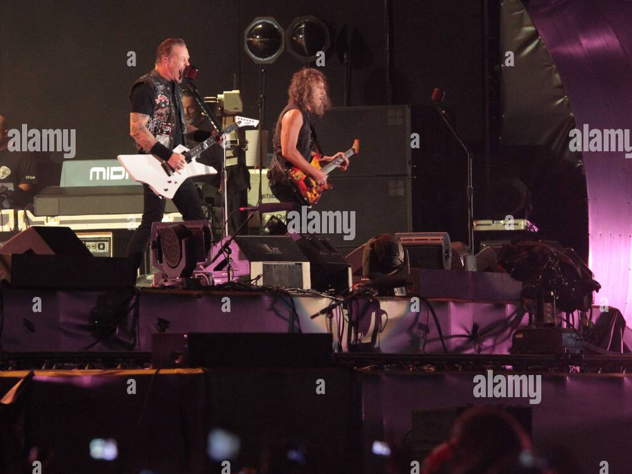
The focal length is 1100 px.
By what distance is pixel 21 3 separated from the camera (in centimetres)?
1088

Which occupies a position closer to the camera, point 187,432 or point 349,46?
point 187,432

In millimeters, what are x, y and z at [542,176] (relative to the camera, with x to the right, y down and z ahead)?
(1892, -508, 9194)

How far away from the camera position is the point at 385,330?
5687mm

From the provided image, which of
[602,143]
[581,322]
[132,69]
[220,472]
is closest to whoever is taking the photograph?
[220,472]

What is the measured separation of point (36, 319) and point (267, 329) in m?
1.11

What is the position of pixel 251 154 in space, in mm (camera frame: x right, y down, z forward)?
(-556, -711, 9530)

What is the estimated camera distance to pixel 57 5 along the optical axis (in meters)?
10.9

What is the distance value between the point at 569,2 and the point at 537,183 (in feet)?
5.08

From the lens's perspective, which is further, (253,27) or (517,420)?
(253,27)

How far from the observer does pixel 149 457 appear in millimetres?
3826

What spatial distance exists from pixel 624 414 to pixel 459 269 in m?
2.70

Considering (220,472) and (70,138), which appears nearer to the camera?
(220,472)

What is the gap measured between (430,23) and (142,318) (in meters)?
5.57

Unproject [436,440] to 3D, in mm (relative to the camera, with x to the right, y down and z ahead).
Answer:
(437, 736, 3957)

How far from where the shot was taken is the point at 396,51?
9.96 meters

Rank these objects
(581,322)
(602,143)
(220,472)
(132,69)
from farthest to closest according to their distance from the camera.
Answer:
(132,69)
(602,143)
(581,322)
(220,472)

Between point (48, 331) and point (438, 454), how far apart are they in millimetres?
1993

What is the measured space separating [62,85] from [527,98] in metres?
4.56

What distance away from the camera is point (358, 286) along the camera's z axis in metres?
5.96

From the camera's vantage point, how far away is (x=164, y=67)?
23.0 feet

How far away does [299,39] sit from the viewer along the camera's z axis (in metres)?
9.69

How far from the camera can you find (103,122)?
1075cm
